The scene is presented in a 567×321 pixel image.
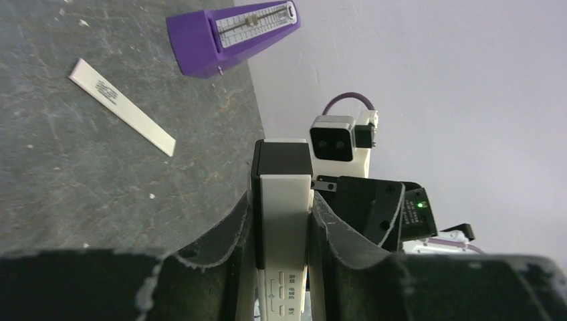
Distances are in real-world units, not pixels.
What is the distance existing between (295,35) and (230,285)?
0.84 meters

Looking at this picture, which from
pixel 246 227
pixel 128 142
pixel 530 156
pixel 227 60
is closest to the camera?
pixel 246 227

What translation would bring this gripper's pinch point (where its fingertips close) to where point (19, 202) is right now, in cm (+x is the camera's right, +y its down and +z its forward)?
(-20.4, 1.2, 7.0)

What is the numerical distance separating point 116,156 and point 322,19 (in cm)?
67.9

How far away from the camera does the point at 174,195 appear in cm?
39.0

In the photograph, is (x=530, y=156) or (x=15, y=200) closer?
(x=15, y=200)

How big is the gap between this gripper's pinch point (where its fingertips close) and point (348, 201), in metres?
0.13

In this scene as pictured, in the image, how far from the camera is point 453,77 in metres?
0.73

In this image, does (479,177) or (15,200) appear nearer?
(15,200)

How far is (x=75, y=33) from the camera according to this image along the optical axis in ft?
0.97

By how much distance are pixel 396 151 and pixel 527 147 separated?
0.30 m

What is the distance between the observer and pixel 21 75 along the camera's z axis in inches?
9.40

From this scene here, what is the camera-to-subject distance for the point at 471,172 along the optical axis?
73.5 centimetres

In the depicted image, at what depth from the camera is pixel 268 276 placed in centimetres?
13.3

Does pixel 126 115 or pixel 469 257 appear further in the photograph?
pixel 126 115

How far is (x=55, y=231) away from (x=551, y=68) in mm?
967

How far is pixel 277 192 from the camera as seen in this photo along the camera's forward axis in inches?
4.15

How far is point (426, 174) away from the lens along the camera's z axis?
0.76m

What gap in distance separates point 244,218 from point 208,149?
415 mm

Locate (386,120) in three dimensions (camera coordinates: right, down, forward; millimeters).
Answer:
(264, -108, 774)

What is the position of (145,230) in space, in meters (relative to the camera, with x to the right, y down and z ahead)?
(-0.164, 0.080, 0.329)

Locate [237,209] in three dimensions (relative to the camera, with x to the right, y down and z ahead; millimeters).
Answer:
(-20, 19, 114)

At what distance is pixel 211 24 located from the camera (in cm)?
45.8

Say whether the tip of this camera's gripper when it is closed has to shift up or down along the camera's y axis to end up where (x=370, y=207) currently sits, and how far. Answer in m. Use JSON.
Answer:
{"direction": "down", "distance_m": 0.021}

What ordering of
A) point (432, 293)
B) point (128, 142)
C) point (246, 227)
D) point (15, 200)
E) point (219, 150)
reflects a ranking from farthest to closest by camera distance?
point (219, 150) > point (128, 142) > point (15, 200) > point (246, 227) > point (432, 293)

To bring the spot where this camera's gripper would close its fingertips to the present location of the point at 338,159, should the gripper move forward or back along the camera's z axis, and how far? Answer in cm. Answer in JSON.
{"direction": "forward", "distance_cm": 14.0}

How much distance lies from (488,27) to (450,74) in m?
0.14
